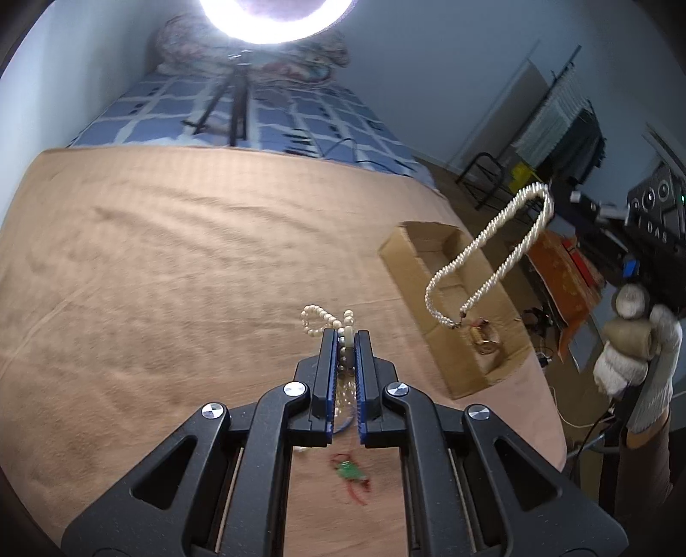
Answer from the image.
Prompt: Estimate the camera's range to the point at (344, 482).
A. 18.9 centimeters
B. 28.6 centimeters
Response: A

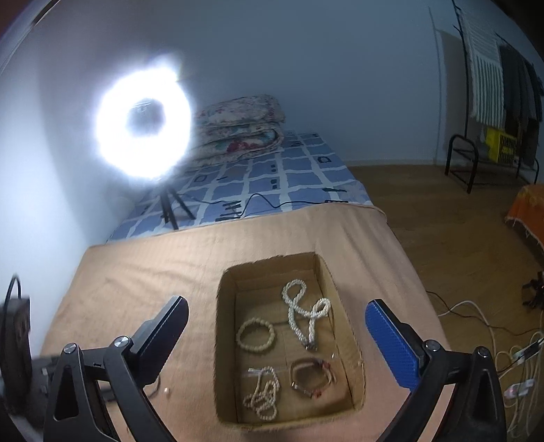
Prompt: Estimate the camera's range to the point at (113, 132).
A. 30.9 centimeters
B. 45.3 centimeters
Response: B

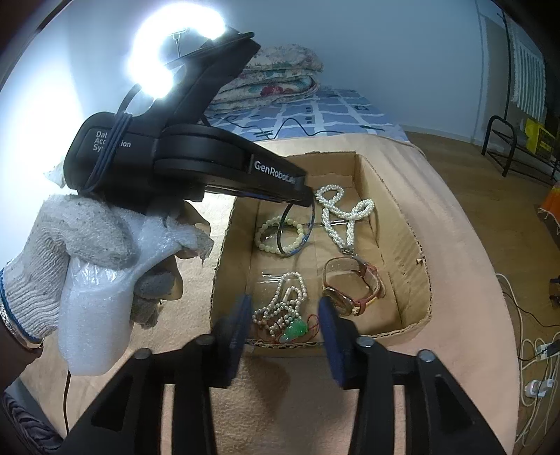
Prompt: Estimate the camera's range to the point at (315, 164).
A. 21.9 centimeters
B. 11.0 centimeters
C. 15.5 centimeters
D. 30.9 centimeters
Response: D

